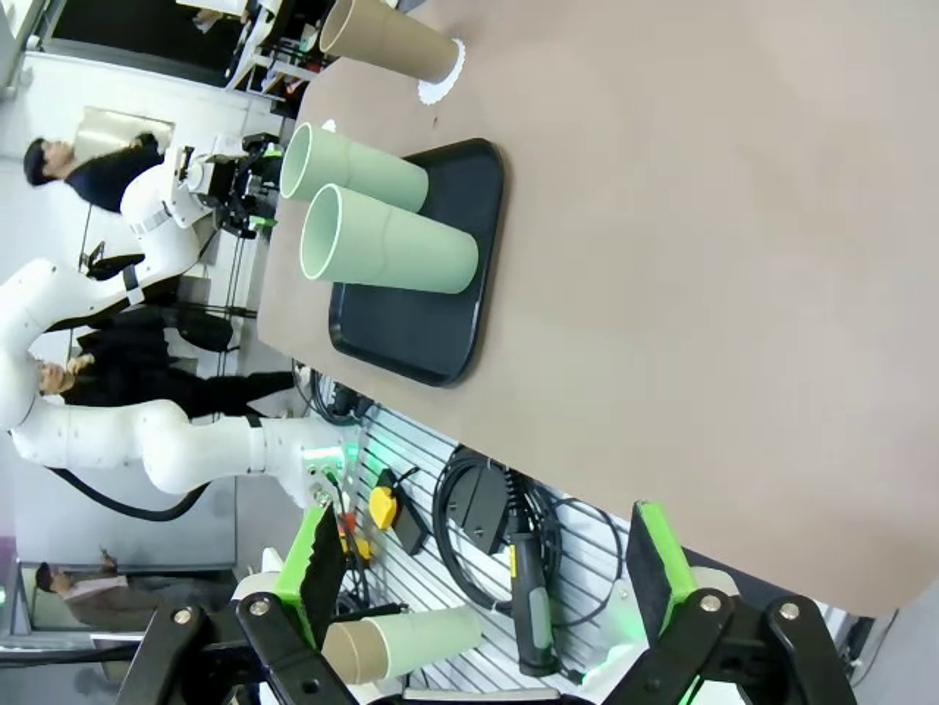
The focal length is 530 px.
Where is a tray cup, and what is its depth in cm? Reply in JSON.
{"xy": [360, 241], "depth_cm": 43.4}
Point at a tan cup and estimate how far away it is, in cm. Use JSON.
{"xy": [363, 30], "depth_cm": 50.3}
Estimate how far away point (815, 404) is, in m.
0.275
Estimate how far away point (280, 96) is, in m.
3.118
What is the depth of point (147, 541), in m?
4.062
